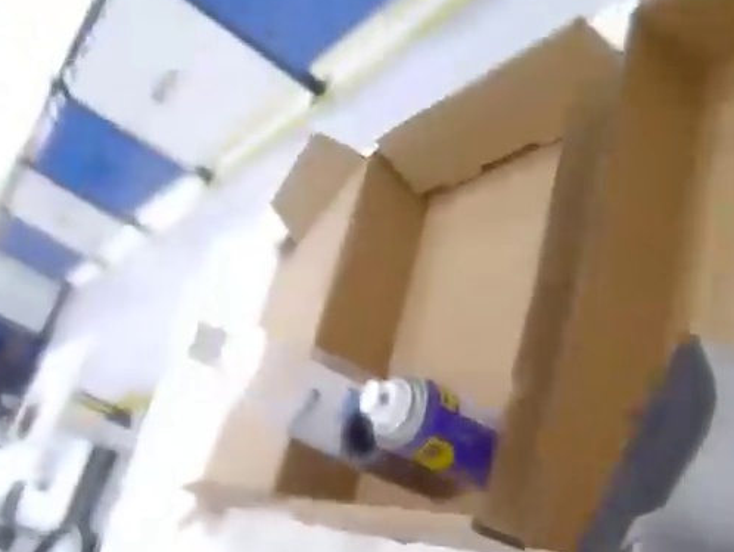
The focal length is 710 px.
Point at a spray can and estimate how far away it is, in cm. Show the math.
Location: (416, 421)
Edge pixels: (412, 461), (445, 389)
Size in the image = √((445 − 412)² + (461 − 389)²) = 79 px
Actual size ≈ 4.2 cm
Depth = focal length × actual size ÷ size in the image = 710 × 4.2 ÷ 79 = 37.7 cm
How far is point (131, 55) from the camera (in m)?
3.811
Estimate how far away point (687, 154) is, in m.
0.384
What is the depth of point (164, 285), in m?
4.593
